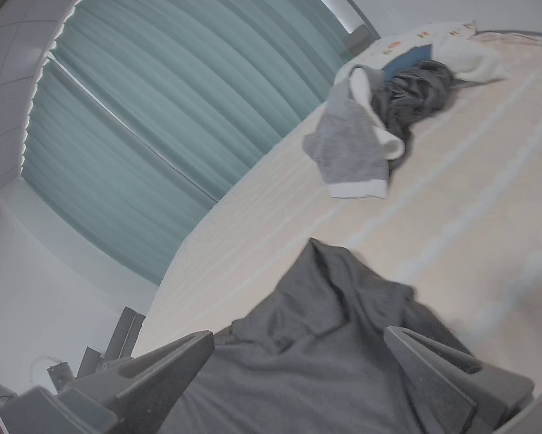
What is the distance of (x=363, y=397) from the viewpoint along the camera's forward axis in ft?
0.30

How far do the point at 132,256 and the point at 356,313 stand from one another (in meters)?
2.65

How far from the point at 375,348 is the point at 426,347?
0.09 m

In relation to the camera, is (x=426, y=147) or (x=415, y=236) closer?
(x=415, y=236)

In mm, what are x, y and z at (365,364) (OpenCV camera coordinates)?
(74, 118, 111)

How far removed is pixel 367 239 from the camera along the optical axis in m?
0.20

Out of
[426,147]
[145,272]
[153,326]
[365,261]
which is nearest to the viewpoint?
[365,261]

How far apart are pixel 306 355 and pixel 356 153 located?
10.19 inches

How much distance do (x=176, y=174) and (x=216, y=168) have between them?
36.6 cm

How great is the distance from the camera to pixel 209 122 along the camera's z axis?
1363 millimetres

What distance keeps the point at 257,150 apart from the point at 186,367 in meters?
1.54

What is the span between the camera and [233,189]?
115.0cm

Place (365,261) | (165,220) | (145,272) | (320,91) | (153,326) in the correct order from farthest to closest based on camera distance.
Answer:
(145,272), (165,220), (320,91), (153,326), (365,261)

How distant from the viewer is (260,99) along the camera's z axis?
1289mm

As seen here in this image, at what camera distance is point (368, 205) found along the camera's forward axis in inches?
9.18

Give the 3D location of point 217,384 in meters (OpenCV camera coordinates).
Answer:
(-0.085, 0.234, 0.203)

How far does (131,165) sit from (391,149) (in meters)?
1.94

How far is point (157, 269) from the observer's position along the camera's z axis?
217.3 centimetres

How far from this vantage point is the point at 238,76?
1200 millimetres

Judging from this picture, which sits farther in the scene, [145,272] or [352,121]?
[145,272]

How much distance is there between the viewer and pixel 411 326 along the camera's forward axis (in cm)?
10.0

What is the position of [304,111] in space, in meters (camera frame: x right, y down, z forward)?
(0.237, -0.812, 1.333)

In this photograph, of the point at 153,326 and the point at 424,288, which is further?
the point at 153,326
